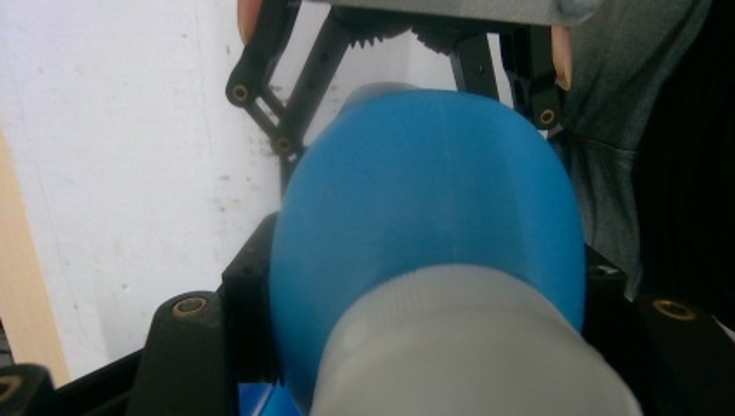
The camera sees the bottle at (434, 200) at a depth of 7.1 centimetres.
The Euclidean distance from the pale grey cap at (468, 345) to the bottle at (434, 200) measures 2.9 centimetres.
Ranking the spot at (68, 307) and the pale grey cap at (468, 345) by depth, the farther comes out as the spot at (68, 307).
